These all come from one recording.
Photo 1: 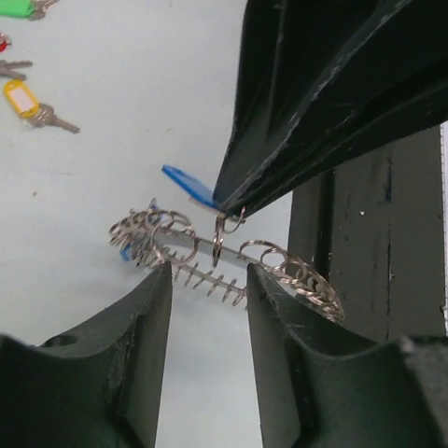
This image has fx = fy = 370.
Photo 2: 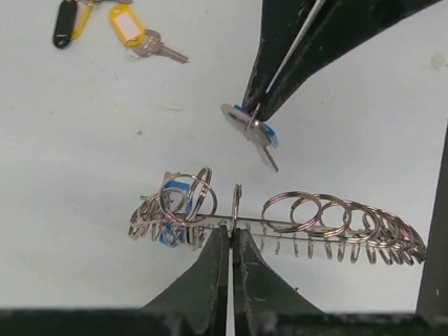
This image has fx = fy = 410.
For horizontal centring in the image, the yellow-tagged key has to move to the right.
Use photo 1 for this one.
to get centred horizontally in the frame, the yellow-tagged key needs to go right.
